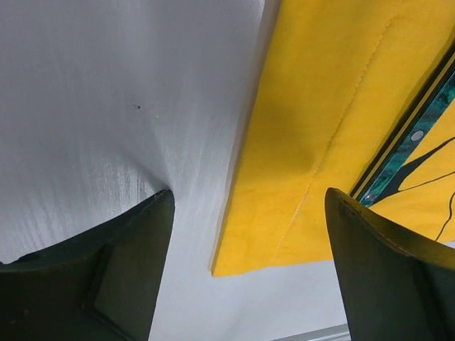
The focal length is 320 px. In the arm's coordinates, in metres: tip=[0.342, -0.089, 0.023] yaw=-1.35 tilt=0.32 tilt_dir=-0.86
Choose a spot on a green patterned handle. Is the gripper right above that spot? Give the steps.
Green patterned handle: pixel (440, 105)
Spot straight below the gripper: (244, 186)
Offset right in the image ≈ 0.085 m
Offset up in the image ≈ 0.037 m
Image right, in the arm's axes = (cos(yaw), sin(yaw)) = (cos(-1.35), sin(-1.35)) = (0.219, -0.976)
Image up, in the arm's axes = (-sin(yaw), cos(yaw)) = (0.976, 0.219)
Move = offset right × image right + offset up × image up = 0.085 × (0.219, -0.976) + 0.037 × (0.976, 0.219) = (0.055, -0.075) m
Goal = tip + move = (0.342, -0.089) + (0.055, -0.075) = (0.397, -0.164) m
Distance to move = √(0.055² + (-0.075)²) = 0.093 m
Lined up (within 0.02 m)? 0.093 ≥ 0.02, so no
